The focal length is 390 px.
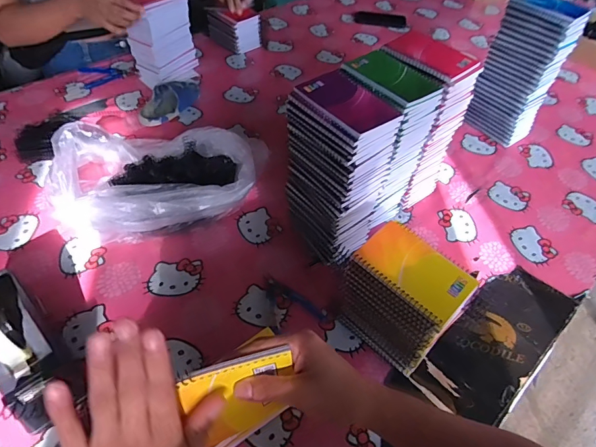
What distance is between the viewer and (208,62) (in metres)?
1.13

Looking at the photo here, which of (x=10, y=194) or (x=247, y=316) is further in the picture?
(x=10, y=194)

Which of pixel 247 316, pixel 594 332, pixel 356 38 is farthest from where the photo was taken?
pixel 594 332

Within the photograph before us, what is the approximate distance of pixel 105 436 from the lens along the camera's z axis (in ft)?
0.94

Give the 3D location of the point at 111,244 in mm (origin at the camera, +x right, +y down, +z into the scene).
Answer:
(-329, 38, 714)

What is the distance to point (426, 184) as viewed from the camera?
0.77 meters

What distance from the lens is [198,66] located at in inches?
43.68

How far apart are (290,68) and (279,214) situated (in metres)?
0.55

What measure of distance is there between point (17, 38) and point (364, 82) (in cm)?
88.7

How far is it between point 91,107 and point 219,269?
0.60m

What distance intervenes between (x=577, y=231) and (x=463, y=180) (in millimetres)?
247

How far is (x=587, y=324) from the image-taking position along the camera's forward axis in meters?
1.65

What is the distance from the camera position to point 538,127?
99.7 cm

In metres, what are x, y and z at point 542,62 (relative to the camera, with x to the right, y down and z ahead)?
(0.501, -0.330, 0.772)

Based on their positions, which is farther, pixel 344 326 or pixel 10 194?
pixel 10 194

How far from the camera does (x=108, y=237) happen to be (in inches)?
27.97

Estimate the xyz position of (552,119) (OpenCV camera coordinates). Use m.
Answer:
(0.687, -0.280, 1.014)

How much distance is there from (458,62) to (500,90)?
0.35 metres

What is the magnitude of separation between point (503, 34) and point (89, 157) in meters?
0.90

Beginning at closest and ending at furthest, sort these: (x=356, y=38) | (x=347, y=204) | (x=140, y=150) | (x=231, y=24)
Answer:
(x=347, y=204) → (x=140, y=150) → (x=231, y=24) → (x=356, y=38)

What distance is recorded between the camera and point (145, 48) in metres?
1.00

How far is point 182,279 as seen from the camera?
2.207 ft

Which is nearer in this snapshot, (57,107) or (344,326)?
(344,326)
